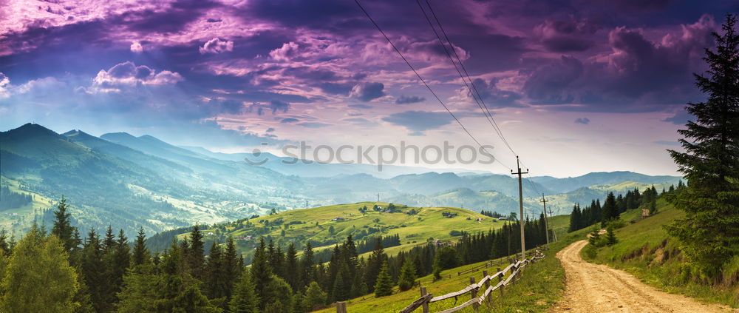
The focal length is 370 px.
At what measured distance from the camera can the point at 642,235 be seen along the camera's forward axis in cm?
4747

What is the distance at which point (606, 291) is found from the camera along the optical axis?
2141 cm

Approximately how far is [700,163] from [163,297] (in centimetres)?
5157

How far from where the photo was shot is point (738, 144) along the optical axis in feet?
70.2

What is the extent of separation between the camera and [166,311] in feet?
141

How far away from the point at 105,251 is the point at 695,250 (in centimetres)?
8683

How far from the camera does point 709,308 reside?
1628 centimetres

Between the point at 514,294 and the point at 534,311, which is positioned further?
the point at 514,294

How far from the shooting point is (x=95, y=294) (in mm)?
64000

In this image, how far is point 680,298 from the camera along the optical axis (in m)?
18.9

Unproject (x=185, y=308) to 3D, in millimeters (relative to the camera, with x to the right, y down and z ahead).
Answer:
(-22092, 18152, 43844)

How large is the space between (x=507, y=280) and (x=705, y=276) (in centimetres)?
1049

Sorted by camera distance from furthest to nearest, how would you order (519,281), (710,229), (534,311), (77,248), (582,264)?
(77,248), (582,264), (519,281), (710,229), (534,311)

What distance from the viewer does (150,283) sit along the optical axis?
44.2m

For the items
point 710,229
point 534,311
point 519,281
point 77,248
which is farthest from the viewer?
point 77,248

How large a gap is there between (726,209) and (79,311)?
247ft

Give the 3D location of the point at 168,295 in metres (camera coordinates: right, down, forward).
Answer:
(-23.80, 16.48, 43.41)

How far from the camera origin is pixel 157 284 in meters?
43.7

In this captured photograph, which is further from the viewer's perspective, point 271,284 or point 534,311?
point 271,284

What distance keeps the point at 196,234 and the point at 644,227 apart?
88.5 meters

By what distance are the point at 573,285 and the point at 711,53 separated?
55.4 ft

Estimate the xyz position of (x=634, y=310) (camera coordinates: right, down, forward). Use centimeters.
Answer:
(1163, 675, 1606)

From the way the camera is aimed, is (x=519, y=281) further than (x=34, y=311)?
No
